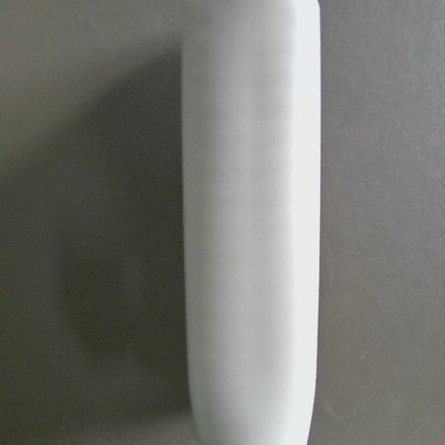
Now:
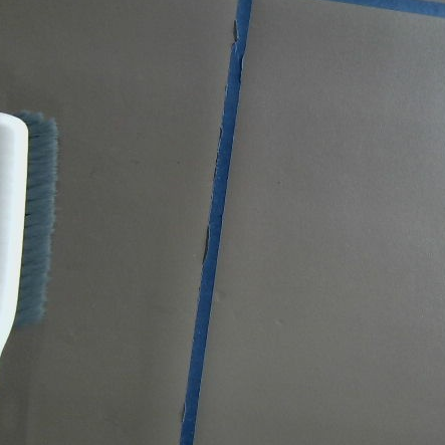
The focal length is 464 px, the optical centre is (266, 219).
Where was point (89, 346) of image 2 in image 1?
[361, 426]
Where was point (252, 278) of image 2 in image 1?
out of view
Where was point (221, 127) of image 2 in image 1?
out of view
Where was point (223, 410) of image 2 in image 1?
out of view
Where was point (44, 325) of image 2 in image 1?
hidden
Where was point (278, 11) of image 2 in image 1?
out of view
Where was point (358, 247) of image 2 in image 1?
out of view
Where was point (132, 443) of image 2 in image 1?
out of view
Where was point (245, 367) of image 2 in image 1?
out of view
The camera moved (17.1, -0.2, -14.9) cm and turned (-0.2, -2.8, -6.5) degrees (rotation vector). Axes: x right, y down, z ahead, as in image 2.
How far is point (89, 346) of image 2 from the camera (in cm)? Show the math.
Match in image 1: (361, 426)
Lens distortion: small
Corrected for the turn = (361, 426) rotated by (0.2, 2.8, 6.5) degrees = (360, 437)
Disparity in x = 360 - 89 = 271 px
Pixels from centre = 360 - 266 = 94 px
Depth = (focal length * move right - pixels from centre * move ahead) / disparity = (464 * 17.1 - 94 * (-14.9)) / 271 = (7934.4 - (-1400.6)) / 271 = 9335 / 271 = 34.4 cm
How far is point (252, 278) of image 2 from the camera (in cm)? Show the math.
Match in image 1: out of view, so can't triangulate
Depth by eye: about 34.5 cm
